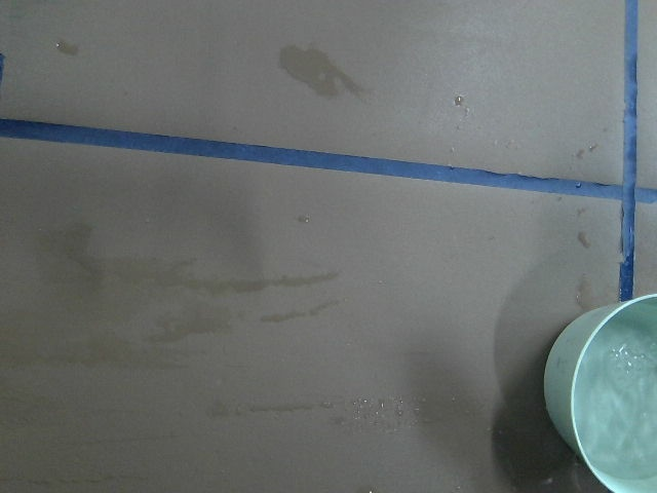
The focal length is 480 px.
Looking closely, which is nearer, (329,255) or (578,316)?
(329,255)

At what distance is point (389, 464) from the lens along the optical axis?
286 mm

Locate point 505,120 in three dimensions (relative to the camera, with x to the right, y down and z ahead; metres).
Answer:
(0.114, -0.083, 0.307)

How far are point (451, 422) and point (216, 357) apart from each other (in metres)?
0.148

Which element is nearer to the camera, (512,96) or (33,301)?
(33,301)

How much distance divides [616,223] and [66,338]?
34.6 centimetres

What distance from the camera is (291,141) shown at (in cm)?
28.4

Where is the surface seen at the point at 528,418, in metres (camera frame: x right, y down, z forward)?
(0.126, 0.107, 0.302)

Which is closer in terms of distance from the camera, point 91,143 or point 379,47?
point 91,143

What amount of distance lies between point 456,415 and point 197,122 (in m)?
0.234

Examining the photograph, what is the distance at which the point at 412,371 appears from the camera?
291 mm

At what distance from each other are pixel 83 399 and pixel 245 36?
22.5 centimetres

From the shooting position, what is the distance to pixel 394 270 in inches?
11.48

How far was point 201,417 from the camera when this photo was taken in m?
0.270

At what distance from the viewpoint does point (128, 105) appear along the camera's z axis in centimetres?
27.0

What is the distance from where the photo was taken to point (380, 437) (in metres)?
0.286

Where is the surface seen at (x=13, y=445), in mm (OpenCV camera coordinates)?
(-168, 105, 253)

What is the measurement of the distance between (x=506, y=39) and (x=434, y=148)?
8.9 centimetres

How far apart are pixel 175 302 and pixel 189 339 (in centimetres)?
2.2

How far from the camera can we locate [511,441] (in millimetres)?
299

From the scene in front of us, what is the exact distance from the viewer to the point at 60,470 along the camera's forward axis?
256mm
